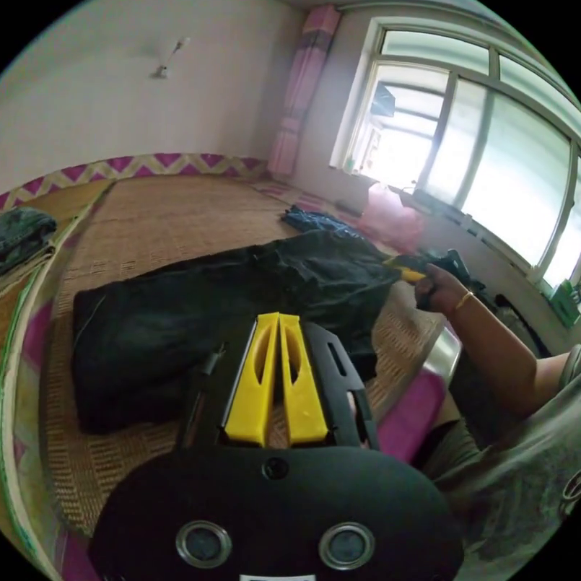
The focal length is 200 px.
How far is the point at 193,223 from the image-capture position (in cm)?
69.9

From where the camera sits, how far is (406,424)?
0.266 m

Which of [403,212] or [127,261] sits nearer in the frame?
[127,261]

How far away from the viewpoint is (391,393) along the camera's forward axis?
311 millimetres

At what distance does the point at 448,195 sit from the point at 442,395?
151.3 cm

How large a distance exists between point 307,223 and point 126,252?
678 mm

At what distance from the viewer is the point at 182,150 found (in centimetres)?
159.5

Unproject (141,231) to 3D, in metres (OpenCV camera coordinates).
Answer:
(-0.498, -0.214, 0.568)

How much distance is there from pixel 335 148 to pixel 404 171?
642 millimetres

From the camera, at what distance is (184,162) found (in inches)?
66.14

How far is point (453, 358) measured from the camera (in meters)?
0.436

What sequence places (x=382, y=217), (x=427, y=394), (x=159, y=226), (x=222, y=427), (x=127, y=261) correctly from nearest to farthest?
(x=222, y=427) < (x=427, y=394) < (x=127, y=261) < (x=159, y=226) < (x=382, y=217)

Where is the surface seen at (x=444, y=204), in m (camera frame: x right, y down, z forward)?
(1.128, -0.658, 1.197)

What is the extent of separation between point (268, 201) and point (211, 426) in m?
1.366

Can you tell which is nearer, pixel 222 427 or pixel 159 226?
pixel 222 427

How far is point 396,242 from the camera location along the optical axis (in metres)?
1.155

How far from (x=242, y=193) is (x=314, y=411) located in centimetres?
145.6

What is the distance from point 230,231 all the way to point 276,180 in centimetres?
177.9

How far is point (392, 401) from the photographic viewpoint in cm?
29.8

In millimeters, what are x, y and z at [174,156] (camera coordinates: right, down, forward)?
(-1105, -1344, 1584)

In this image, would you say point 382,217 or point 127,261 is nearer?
point 127,261

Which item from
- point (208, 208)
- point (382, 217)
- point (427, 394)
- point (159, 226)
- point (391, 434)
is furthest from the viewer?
point (382, 217)

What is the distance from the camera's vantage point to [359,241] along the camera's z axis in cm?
76.6
